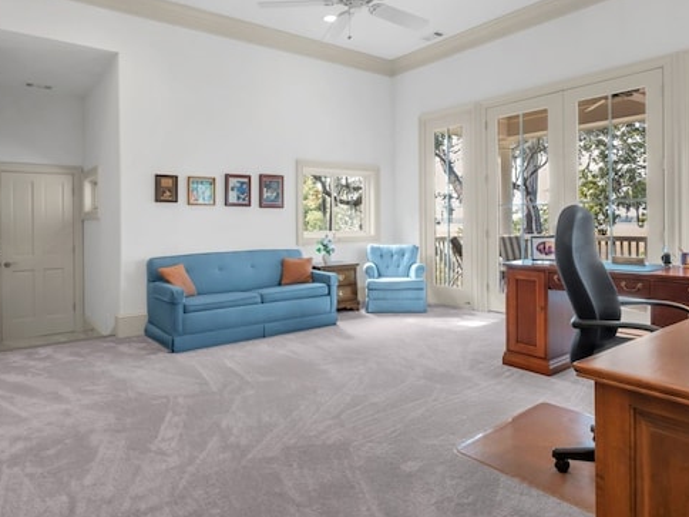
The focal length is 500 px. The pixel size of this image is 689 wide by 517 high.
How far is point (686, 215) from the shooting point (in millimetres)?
4551

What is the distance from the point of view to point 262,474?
224 cm

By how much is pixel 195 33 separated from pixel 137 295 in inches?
116

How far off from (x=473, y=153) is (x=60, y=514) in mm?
5682

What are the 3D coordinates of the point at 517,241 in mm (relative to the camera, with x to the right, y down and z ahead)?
(2083, -208, 6035)

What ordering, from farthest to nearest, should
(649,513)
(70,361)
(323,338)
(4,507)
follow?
(323,338), (70,361), (4,507), (649,513)

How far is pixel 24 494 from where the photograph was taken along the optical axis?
2.08m

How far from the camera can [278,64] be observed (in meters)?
6.20

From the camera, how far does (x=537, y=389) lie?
3348 mm

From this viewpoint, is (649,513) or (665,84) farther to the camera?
(665,84)

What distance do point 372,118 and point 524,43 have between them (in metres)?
2.26

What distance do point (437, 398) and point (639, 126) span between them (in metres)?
3.58

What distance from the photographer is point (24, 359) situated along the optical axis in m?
4.26

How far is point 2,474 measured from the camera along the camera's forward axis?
225cm

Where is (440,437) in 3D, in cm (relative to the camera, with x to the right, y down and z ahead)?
(50, 93, 261)

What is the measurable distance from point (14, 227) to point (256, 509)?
5.59m

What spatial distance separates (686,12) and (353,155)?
3958 millimetres

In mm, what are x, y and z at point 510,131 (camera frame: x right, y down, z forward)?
(1990, -1522, 5994)

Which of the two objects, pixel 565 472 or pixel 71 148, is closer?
pixel 565 472

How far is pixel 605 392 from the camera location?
3.67 feet

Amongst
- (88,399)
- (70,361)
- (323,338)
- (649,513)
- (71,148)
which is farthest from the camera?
(71,148)

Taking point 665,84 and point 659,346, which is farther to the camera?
point 665,84

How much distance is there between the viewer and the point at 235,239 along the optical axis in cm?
592
